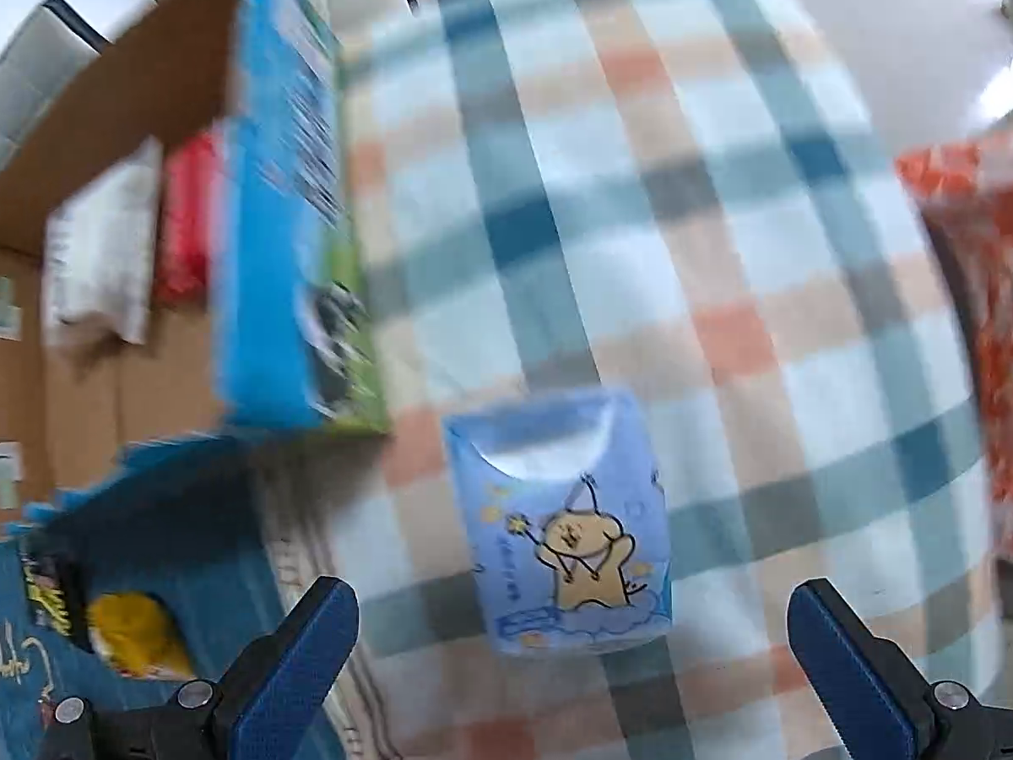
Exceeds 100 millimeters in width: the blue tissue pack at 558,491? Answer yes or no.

No.

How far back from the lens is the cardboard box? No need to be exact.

Around 127 millimeters.

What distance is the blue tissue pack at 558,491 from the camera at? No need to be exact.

Around 182 millimeters.

